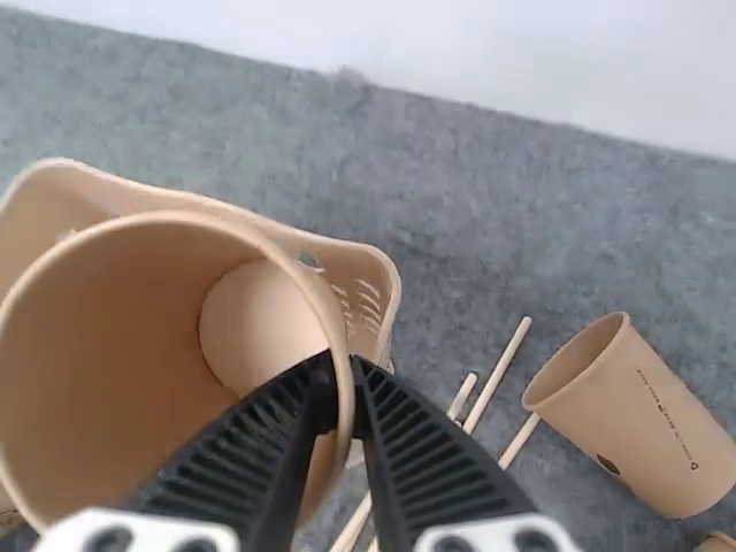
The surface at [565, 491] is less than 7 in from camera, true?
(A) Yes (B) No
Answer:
B
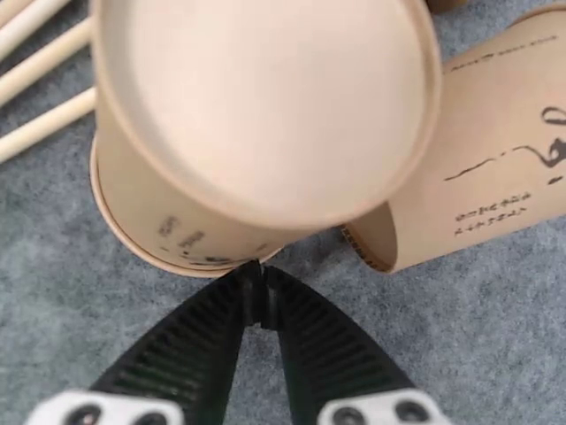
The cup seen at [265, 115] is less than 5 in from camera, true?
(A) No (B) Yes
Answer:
B
